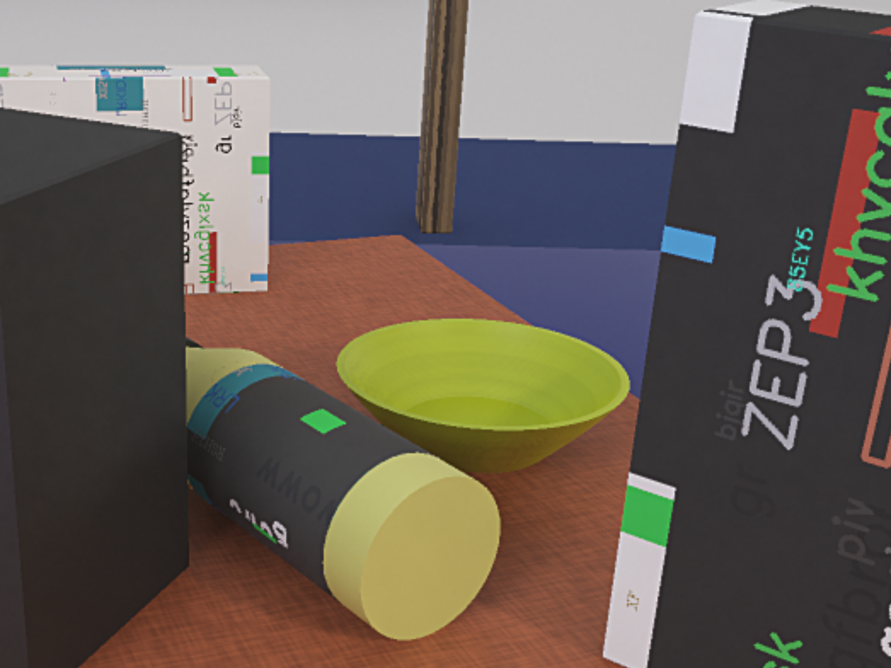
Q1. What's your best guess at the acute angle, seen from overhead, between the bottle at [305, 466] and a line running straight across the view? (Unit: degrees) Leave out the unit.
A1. 50

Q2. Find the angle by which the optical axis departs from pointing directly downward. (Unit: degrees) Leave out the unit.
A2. 70

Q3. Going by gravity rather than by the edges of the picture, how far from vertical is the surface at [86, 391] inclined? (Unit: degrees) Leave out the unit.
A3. 0

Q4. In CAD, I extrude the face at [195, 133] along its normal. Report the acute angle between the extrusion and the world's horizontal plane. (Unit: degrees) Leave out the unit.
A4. 0

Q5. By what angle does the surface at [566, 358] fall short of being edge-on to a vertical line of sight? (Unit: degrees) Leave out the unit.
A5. 40

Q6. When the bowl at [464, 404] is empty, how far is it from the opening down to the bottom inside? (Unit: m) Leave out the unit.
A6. 0.020

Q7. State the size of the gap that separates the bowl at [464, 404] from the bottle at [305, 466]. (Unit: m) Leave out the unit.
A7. 0.018

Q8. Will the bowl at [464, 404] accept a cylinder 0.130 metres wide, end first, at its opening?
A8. Nope

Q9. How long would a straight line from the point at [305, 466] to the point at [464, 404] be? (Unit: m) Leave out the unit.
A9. 0.131

